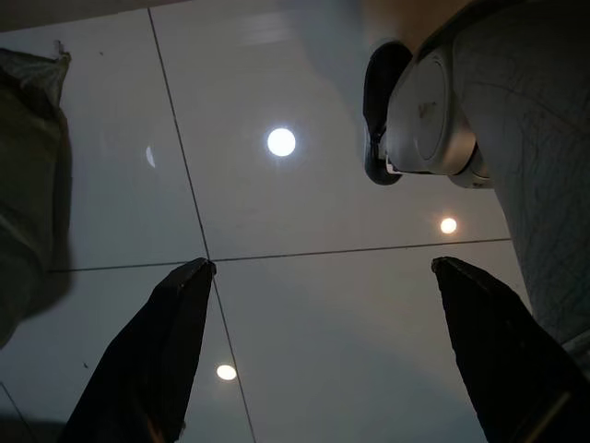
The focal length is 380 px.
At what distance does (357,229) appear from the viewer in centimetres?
64.9

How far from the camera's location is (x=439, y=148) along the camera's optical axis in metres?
0.220

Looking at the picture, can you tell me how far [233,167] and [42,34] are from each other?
0.336 m

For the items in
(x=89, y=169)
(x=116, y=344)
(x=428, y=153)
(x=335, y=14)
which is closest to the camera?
(x=116, y=344)

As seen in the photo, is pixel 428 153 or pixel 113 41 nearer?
pixel 428 153

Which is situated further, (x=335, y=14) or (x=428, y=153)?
(x=335, y=14)

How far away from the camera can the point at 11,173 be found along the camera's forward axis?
0.515 m

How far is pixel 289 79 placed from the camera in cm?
55.6

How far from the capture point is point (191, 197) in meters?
0.641

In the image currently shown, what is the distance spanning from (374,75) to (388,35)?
0.058m

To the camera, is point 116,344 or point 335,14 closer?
point 116,344

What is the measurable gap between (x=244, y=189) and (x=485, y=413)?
0.572 metres

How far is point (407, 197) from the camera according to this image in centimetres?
62.1

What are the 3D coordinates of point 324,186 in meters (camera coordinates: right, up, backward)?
(0.040, 0.054, -0.621)

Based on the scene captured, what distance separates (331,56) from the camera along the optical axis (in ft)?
1.773

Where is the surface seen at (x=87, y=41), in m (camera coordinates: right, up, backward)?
(-0.318, 0.264, -0.542)

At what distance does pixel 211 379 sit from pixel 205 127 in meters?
0.557

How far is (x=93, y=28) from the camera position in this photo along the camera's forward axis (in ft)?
1.755

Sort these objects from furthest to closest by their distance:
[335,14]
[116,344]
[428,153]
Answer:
[335,14], [428,153], [116,344]

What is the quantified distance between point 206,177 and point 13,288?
34.6 centimetres

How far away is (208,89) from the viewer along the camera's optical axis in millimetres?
567

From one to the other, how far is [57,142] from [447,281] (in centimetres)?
65.8

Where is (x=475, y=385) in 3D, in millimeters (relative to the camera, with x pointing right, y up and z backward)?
(41, -40, -87)
